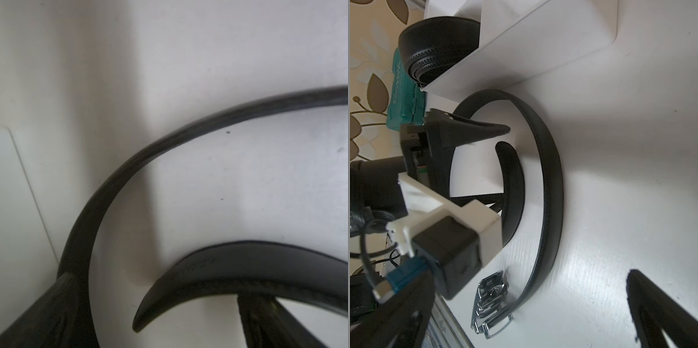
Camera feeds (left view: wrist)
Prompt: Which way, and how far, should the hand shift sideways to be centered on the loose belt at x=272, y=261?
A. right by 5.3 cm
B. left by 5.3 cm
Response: A

